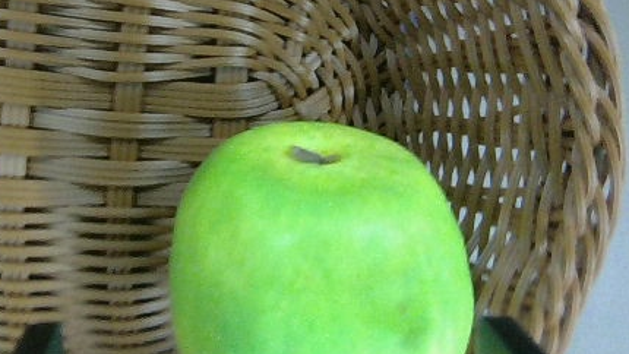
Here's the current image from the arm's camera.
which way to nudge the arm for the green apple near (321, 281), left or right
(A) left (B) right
B
